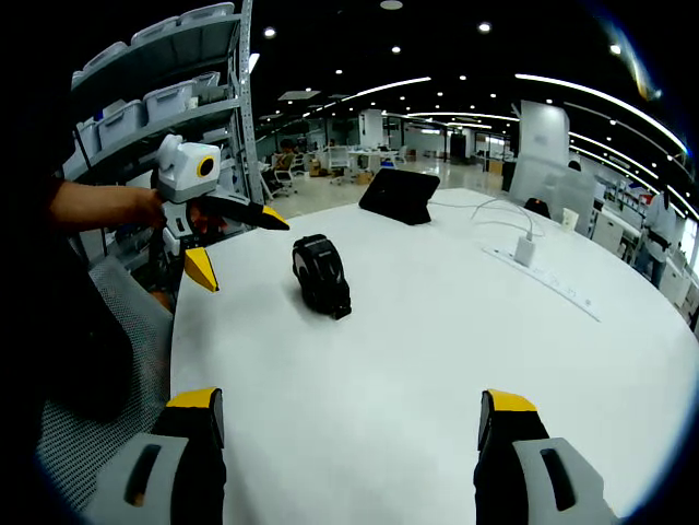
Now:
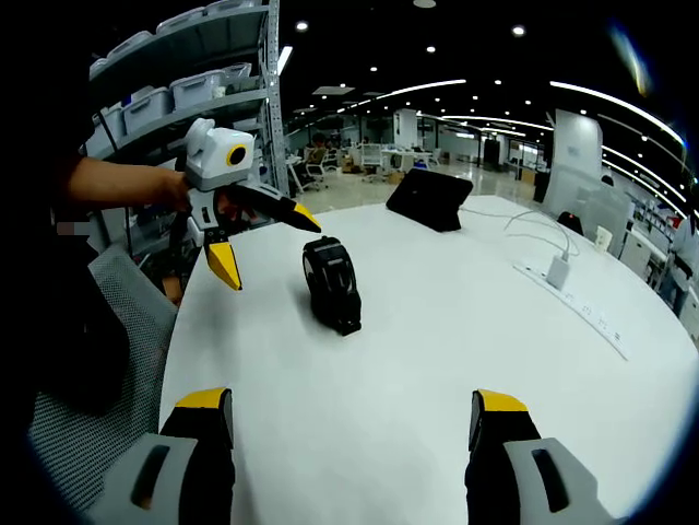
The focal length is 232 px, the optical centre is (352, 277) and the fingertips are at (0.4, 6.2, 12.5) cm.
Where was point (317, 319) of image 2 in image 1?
[310, 308]
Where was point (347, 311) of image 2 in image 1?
[338, 297]
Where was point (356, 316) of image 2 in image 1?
[346, 300]
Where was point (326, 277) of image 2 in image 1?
[317, 268]
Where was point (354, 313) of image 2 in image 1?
[344, 298]
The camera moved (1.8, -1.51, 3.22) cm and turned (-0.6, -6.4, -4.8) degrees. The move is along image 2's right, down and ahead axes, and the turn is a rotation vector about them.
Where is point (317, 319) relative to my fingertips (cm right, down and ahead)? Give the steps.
In image 1: (310, 308)
Lens distortion: small
With the camera's turn undone = (310, 308) rotated by (0.6, 6.4, 4.8) degrees = (334, 303)
Disparity in x = 334 - 317 = 17 px
Pixels from centre = 334 - 352 = -18 px
Depth = (focal length * move right - pixels from centre * move ahead) / disparity = (232 * 1.8 - (-18) * 3.22) / 17 = (417.6 - (-57.96)) / 17 = 475.56 / 17 = 28.0 cm
Right of the camera ≈ -4.3 cm
Down from the camera ≈ 5.2 cm
From the fingertips = (right, down, depth) - fingertips = (-4.3, 5.2, 28.0) - (0.4, 6.2, 12.5) = (-4.7, -1.0, 15.5) cm
Between the fingers? no
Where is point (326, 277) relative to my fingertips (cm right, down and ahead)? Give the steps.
In image 1: (317, 268)
Lens distortion: small
With the camera's turn undone = (317, 268) rotated by (0.6, 6.4, 4.8) degrees = (344, 264)
Disparity in x = 344 - 326 = 18 px
Pixels from centre = 344 - 352 = -8 px
Depth = (focal length * move right - pixels from centre * move ahead) / disparity = (232 * 1.8 - (-8) * 3.22) / 18 = (417.6 - (-25.76)) / 18 = 443.36 / 18 = 24.6 cm
Right of the camera = (x - centre x) * depth / focal length = (326 - 352) * 24.6 / 232 = -2.8 cm
Down from the camera = (y - centre y) * depth / focal length = (277 - 277) * 24.6 / 232 = 0.0 cm
From the fingertips = (right, down, depth) - fingertips = (-2.8, 0.0, 24.6) - (0.4, 6.2, 12.5) = (-3.2, -6.2, 12.1) cm
Between the fingers? no
